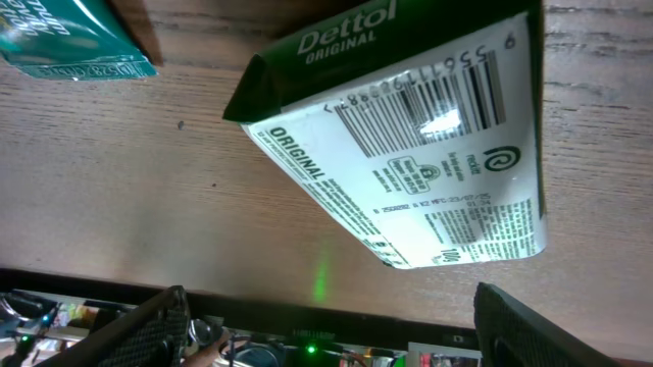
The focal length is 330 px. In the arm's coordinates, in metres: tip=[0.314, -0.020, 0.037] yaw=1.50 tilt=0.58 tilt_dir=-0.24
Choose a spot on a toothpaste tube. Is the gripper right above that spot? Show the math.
Toothpaste tube: at (61, 37)
Going straight down, the gripper lands at: (338, 167)
Offset right in the picture ≈ -0.064 m
Offset up in the picture ≈ 0.054 m
Picture right, in the arm's axes = (cos(yaw), sin(yaw)) = (cos(1.50), sin(1.50)) = (0.071, 0.997)
Picture up, in the arm's axes = (-sin(yaw), cos(yaw)) = (-0.997, 0.071)
Move = offset right × picture right + offset up × picture up = -0.064 × (0.071, 0.997) + 0.054 × (-0.997, 0.071) = (-0.058, -0.060) m
Target = tip + move = (0.314, -0.020) + (-0.058, -0.060) = (0.256, -0.080) m
Distance to move = √((-0.058)² + (-0.060)²) = 0.083 m
Lined up (within 0.02 m)? 0.083 ≥ 0.02, so no
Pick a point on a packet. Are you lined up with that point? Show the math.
Packet: at (429, 153)
Going straight down, the gripper lands at: (338, 167)
Offset right in the picture ≈ 0.019 m
Offset up in the picture ≈ 0.047 m
Picture right, in the arm's axes = (cos(yaw), sin(yaw)) = (cos(1.50), sin(1.50)) = (0.071, 0.997)
Picture up, in the arm's axes = (-sin(yaw), cos(yaw)) = (-0.997, 0.071)
Move = offset right × picture right + offset up × picture up = 0.019 × (0.071, 0.997) + 0.047 × (-0.997, 0.071) = (-0.046, 0.022) m
Target = tip + move = (0.314, -0.020) + (-0.046, 0.022) = (0.268, 0.002) m
Distance to move = √((-0.046)² + 0.022²) = 0.051 m
Lined up (within 0.02 m)? 0.051 ≥ 0.02, so no
